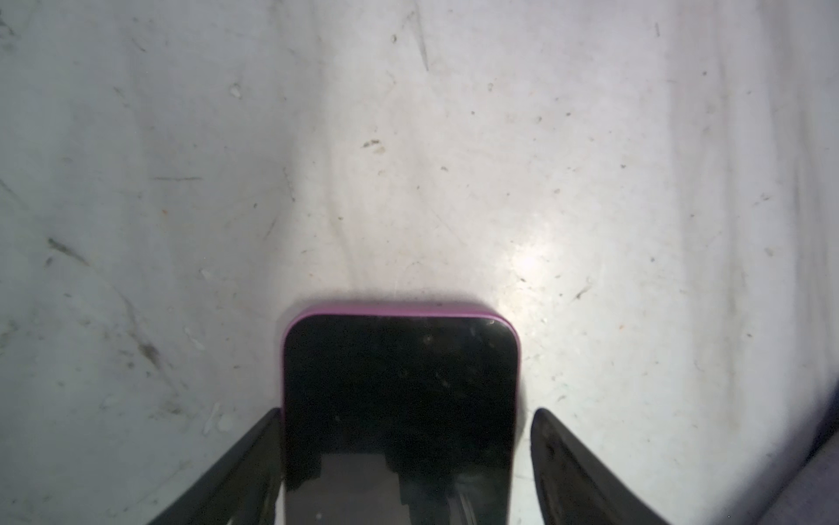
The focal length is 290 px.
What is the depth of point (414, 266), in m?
0.096
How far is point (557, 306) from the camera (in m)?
0.099
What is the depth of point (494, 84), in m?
0.092
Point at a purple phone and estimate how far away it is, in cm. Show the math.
Pixel: (400, 381)
Opposite edges: (283, 415), (515, 415)
Apparent span = 515 − 283 = 232 px
True span ≈ 7.1 cm
Distance = focal length × true span / apparent span = 290 × 7.1 / 232 = 8.9 cm
